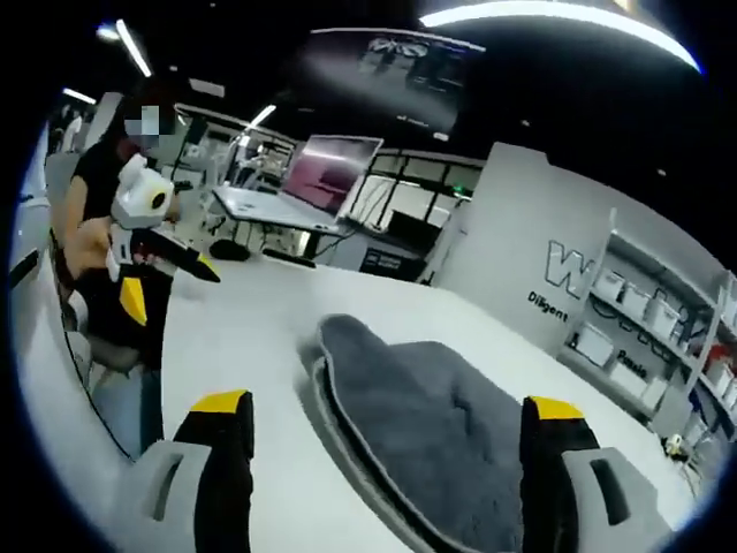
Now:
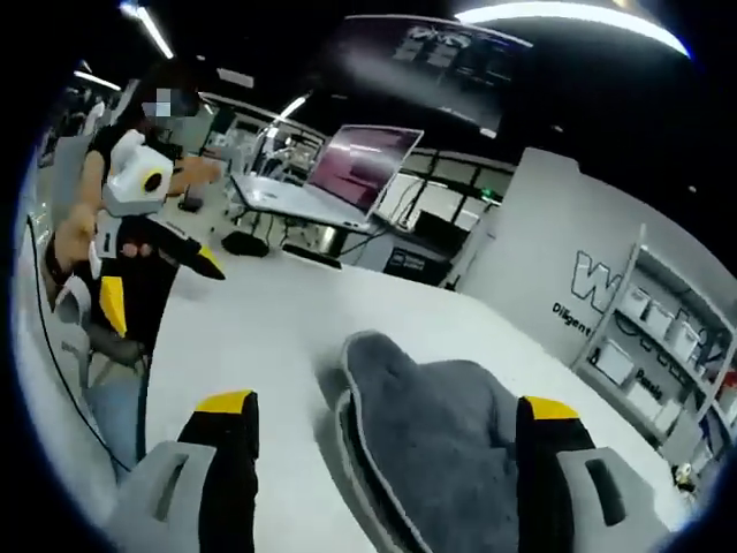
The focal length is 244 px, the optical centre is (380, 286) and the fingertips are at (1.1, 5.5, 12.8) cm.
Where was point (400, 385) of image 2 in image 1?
[370, 358]
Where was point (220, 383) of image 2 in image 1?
[219, 379]
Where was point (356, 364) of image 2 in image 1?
[330, 339]
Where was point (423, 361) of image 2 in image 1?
[393, 342]
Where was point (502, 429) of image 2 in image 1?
[476, 407]
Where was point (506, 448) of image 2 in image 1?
[483, 428]
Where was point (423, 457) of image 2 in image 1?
[401, 430]
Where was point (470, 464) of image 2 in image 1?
[447, 439]
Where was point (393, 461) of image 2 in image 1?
[370, 426]
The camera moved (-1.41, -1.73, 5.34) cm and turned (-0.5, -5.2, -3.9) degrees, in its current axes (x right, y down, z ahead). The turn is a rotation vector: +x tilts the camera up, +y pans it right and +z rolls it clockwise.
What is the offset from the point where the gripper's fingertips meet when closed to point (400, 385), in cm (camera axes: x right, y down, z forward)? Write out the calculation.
Same point in image 1: (370, 358)
Lens distortion: too large to triangulate
Estimated depth: about 25.6 cm
Right of the camera: about 2.2 cm
Down from the camera: about 11.0 cm
Offset = (right, down, depth) - fingertips = (2.2, 11.0, 25.6) - (1.1, 5.5, 12.8) = (1.1, 5.5, 12.8) cm
Between the fingers? no
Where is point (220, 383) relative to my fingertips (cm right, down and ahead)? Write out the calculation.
Same point in image 1: (219, 379)
Lens distortion: too large to triangulate
Estimated depth: about 17.0 cm
Right of the camera: about -14.2 cm
Down from the camera: about 8.6 cm
Offset = (right, down, depth) - fingertips = (-14.2, 8.6, 17.0) - (1.1, 5.5, 12.8) = (-15.3, 3.1, 4.2) cm
Between the fingers? no
